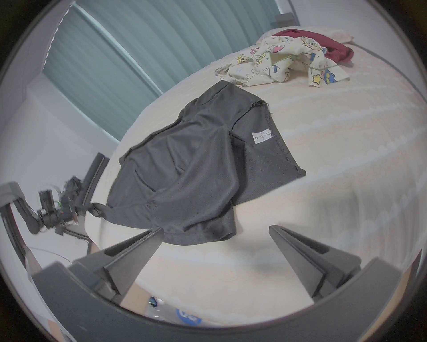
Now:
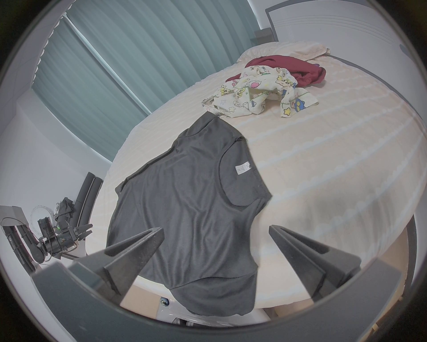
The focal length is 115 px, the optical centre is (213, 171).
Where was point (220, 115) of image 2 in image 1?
[236, 84]
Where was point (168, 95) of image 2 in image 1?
[181, 75]
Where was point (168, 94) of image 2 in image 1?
[181, 74]
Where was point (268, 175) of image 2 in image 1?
[298, 146]
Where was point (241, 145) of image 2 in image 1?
[260, 110]
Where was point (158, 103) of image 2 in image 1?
[171, 83]
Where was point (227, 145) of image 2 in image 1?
[242, 111]
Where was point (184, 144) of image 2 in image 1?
[192, 114]
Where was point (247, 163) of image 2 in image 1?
[267, 131]
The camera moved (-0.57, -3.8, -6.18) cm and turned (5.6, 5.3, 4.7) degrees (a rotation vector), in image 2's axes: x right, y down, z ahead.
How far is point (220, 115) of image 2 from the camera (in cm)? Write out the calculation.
In image 1: (236, 84)
Lens distortion: too large to triangulate
Estimated depth ~ 39.1 cm
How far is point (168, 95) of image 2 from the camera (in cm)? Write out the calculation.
In image 1: (181, 75)
Lens distortion: too large to triangulate
Estimated depth ~ 130.5 cm
